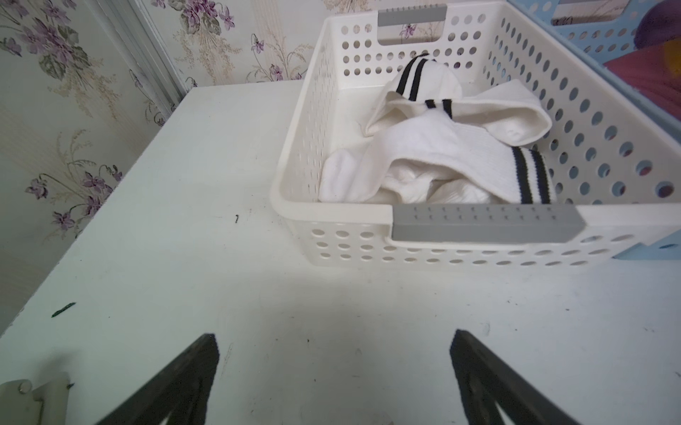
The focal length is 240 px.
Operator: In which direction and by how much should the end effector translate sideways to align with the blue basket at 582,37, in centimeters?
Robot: Probably 31.0 cm right.
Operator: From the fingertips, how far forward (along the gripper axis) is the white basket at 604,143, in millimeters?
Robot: 87 mm forward.
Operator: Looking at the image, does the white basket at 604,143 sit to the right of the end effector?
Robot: yes
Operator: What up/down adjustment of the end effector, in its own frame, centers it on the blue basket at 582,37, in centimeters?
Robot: Go 13.3 cm up.
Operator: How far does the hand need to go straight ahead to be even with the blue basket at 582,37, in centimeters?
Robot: I'd say 29.6 cm.
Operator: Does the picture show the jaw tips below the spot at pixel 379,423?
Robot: No.
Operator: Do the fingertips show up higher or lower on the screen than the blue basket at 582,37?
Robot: In the picture, the fingertips appear lower than the blue basket at 582,37.
